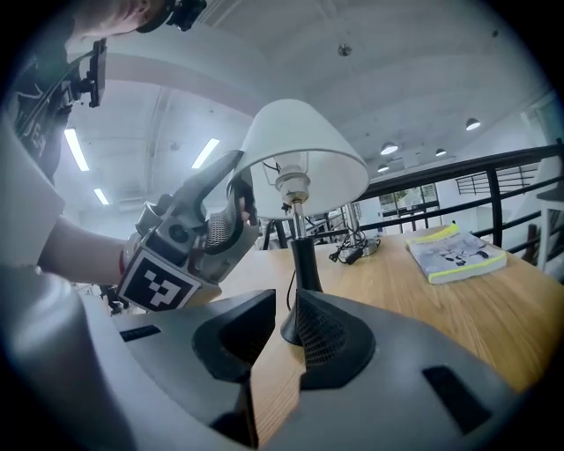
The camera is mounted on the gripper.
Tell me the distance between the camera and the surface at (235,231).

approx. 0.111 m

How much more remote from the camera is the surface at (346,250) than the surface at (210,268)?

approx. 0.328 m

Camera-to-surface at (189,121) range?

approx. 2.196 m

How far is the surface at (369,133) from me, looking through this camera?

approx. 3.505 m

